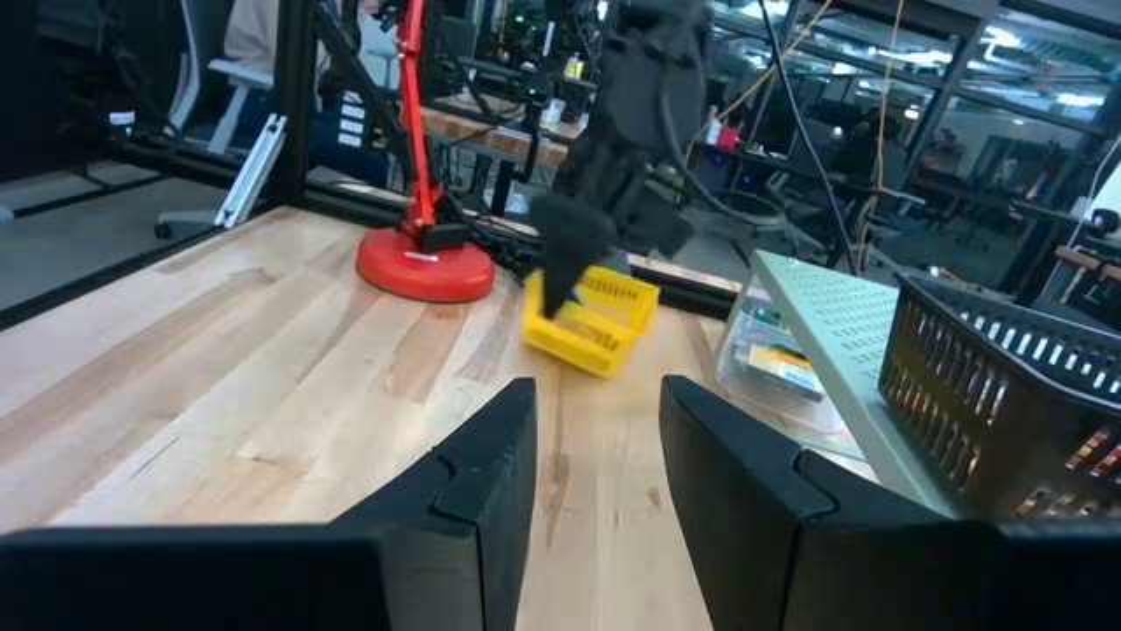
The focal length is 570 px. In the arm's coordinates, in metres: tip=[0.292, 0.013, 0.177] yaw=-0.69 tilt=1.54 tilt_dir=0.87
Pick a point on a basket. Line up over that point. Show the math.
Basket: pixel (999, 375)
Going straight down, the gripper lands: below the picture
Error right in the picture ≈ 0.126 m
Error up in the picture ≈ 0.058 m
Picture right, in the arm's axes = (cos(yaw), sin(yaw)) = (cos(-0.69), sin(-0.69)) = (0.771, -0.637)
Picture up, in the arm's axes = (-sin(yaw), cos(yaw)) = (0.637, 0.771)
Move = error right × picture right + error up × picture up = 0.126 × (0.771, -0.637) + 0.058 × (0.637, 0.771) = (0.134, -0.036) m
Goal = tip + move = (0.292, 0.013) + (0.134, -0.036) = (0.426, -0.023) m
Length of the move = √(0.134² + (-0.036)²) = 0.139 m
Already lined up (within 0.02 m)? 0.139 ≥ 0.02, so no
